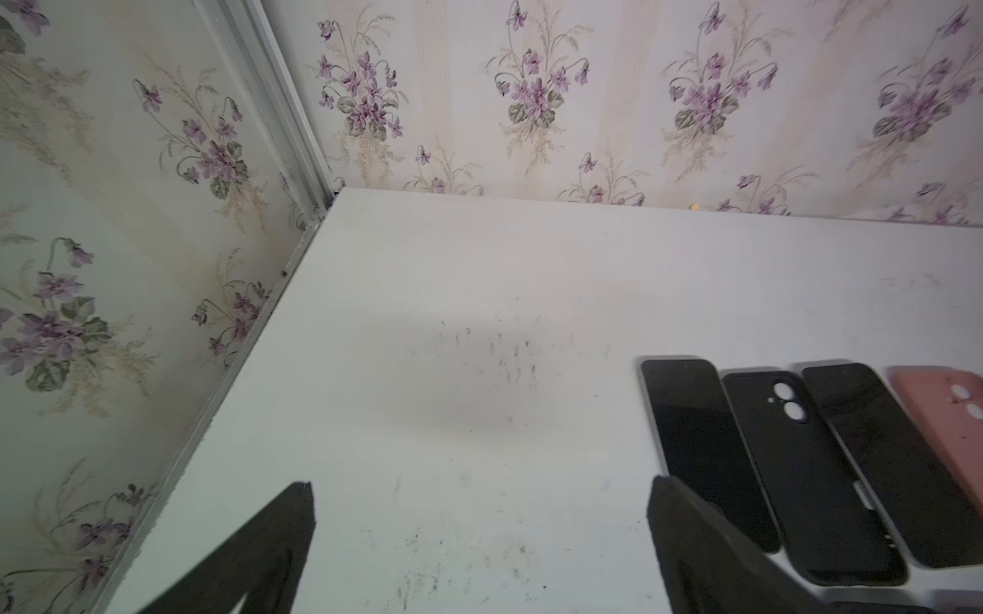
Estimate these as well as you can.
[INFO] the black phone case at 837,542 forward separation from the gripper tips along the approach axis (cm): 8.8
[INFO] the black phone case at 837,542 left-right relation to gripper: right
